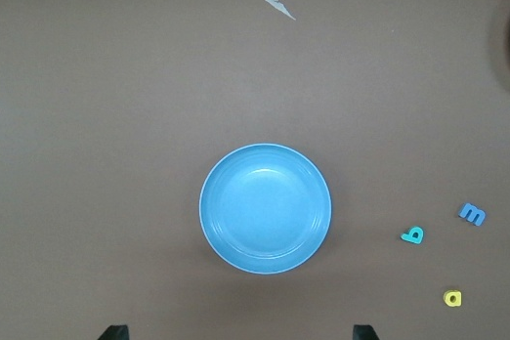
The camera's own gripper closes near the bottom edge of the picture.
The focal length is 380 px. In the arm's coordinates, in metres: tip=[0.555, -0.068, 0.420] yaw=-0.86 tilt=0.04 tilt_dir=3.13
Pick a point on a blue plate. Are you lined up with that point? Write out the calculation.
Blue plate: at (266, 208)
Spot straight below the gripper: (267, 197)
Error right in the image ≈ -0.004 m
Error up in the image ≈ -0.017 m
Image right, in the arm's axes = (cos(yaw), sin(yaw)) = (cos(-0.86), sin(-0.86)) = (0.652, -0.758)
Image up, in the arm's axes = (-sin(yaw), cos(yaw)) = (0.758, 0.652)
Move = error right × image right + error up × image up = -0.004 × (0.652, -0.758) + (-0.017) × (0.758, 0.652) = (-0.015, -0.008) m
Goal = tip + move = (0.555, -0.068) + (-0.015, -0.008) = (0.540, -0.076) m
Length of the move = √((-0.015)² + (-0.008)²) = 0.017 m
Lined up (within 0.02 m)? 0.017 < 0.02, so yes
